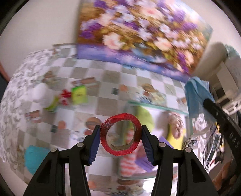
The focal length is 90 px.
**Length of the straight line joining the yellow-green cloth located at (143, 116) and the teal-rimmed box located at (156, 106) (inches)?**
3.0 in

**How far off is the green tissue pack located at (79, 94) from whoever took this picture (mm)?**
269 mm

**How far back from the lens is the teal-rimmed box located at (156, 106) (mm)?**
300 mm

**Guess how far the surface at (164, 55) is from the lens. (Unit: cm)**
33.3 cm

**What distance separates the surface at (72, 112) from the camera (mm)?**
265 mm

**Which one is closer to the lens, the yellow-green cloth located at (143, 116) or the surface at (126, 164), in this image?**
The surface at (126, 164)

